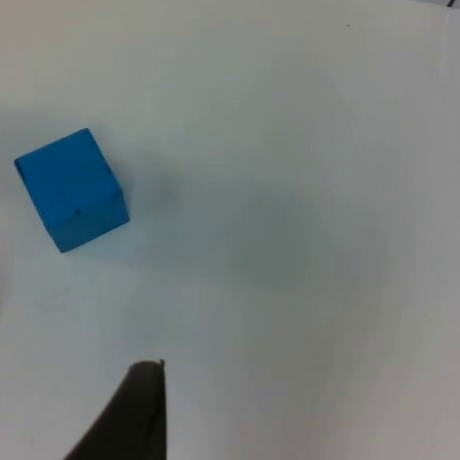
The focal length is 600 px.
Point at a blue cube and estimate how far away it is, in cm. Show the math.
Location: (75, 191)
Edges: (51, 144), (97, 235)
Apparent size = sqrt((97 - 51)**2 + (235 - 144)**2) = 102 px
Actual size ~ 6.4 cm
Distance from the camera = focal length * actual size / apparent size = 600 * 6.4 / 102 = 37.6 cm
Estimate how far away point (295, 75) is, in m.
0.435
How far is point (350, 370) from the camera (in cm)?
36.8
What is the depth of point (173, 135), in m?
0.417
